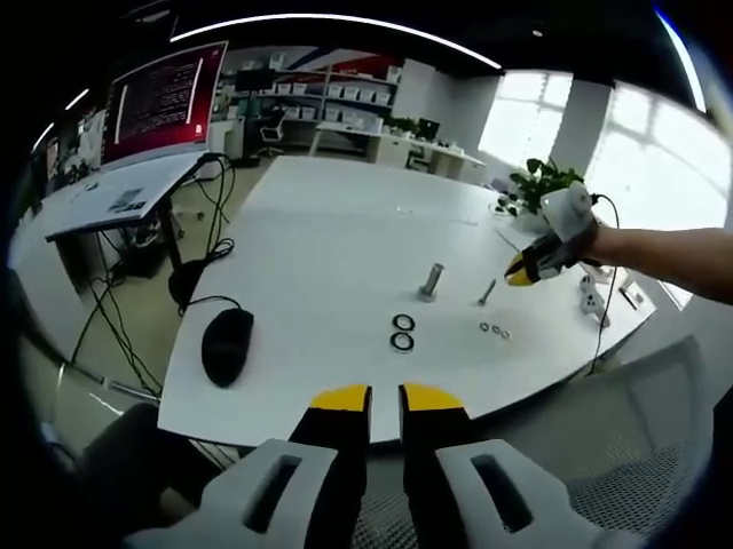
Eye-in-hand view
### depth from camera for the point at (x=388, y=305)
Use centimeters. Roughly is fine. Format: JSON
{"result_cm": 39}

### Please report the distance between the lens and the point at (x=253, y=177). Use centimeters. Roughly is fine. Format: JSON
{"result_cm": 294}

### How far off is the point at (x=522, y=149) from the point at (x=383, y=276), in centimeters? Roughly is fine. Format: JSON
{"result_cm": 392}

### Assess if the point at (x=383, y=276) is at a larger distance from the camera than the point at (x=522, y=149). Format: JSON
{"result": false}

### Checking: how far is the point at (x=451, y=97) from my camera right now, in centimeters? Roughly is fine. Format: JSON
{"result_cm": 441}

